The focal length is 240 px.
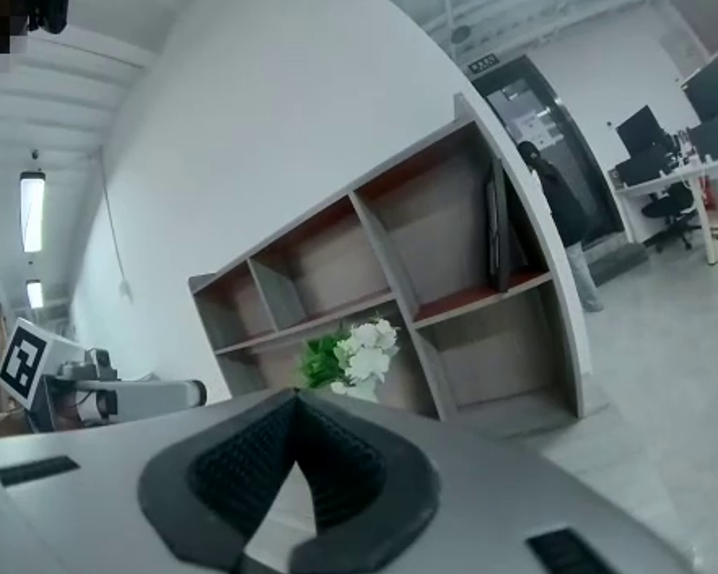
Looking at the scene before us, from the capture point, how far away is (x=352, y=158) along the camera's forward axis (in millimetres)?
573

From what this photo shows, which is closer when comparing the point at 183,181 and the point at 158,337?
the point at 183,181

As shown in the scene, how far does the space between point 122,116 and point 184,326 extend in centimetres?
154.3

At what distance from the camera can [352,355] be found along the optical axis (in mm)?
426

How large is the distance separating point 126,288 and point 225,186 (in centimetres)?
119.6

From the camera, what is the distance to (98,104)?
2.668 ft

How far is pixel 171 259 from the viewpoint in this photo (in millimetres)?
909

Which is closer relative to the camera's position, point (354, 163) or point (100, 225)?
point (354, 163)

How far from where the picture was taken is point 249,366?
788 mm

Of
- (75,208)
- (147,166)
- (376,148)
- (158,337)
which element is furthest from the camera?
(75,208)

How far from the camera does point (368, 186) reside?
18.06 inches

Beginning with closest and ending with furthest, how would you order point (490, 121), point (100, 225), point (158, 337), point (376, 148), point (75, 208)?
point (490, 121) < point (376, 148) < point (158, 337) < point (100, 225) < point (75, 208)

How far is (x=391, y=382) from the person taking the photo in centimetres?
63.8

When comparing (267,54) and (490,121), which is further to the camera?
(267,54)

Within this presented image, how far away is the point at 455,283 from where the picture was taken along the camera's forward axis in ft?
1.79

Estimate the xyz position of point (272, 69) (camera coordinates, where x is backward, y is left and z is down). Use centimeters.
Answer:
(-58.4, 24.1, -70.1)

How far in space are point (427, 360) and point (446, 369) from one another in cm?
16.2

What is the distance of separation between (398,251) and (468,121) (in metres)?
0.30

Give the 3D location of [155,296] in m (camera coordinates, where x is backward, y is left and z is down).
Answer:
(-1.019, 1.058, 0.070)

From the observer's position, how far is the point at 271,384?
79.8 cm

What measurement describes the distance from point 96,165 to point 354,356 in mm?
2513

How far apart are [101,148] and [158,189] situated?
4.139 ft

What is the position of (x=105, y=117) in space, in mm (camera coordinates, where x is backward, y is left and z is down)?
(-930, 1761, -1232)
